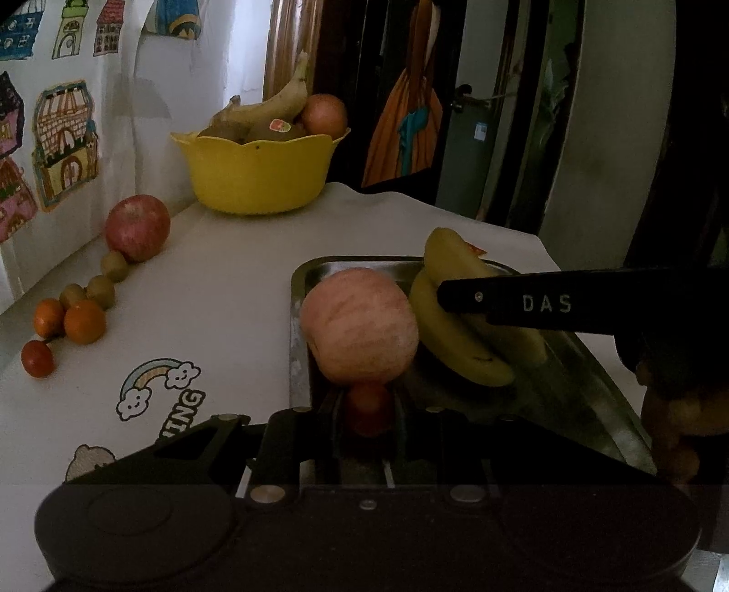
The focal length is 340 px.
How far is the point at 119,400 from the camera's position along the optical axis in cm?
15.8

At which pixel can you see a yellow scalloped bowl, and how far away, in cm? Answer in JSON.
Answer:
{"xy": [260, 171], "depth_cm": 32.3}

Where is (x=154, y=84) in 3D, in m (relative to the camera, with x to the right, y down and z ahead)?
(-0.245, -0.264, 0.269)

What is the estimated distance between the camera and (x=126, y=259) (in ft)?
0.87

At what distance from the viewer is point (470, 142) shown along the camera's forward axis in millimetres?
1635

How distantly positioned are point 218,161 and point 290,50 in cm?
25.1

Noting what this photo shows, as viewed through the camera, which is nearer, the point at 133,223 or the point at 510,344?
the point at 510,344

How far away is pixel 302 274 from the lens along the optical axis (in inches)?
10.71

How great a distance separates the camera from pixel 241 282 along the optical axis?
27.4 cm

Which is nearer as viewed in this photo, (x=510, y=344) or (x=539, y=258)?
(x=510, y=344)

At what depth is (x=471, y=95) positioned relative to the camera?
1873 mm

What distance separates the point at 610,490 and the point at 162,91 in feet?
1.60

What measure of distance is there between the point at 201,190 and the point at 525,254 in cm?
41.2

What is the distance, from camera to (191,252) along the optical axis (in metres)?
0.30

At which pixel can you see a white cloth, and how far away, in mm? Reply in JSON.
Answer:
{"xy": [219, 283], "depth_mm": 268}

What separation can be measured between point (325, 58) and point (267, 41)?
113 mm

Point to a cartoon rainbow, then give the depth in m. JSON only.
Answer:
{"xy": [147, 374], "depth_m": 0.179}

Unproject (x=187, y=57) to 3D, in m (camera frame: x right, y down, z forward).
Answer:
(-0.236, -0.335, 0.305)

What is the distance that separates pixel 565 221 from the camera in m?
1.25
